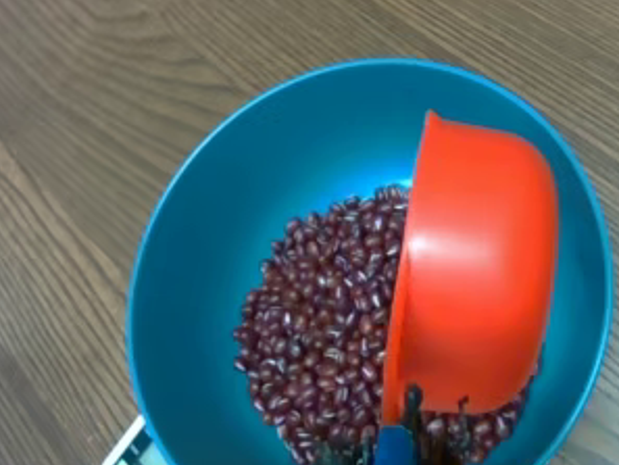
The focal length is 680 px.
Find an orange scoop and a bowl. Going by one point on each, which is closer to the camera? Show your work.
Orange scoop: at (469, 313), depth ≈ 12.1 cm
Bowl: at (313, 147), depth ≈ 28.0 cm
Compare the depths: 12.1 < 28.0
Answer: orange scoop
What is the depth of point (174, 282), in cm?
25.7
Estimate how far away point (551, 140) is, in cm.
22.4
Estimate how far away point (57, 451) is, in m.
0.339
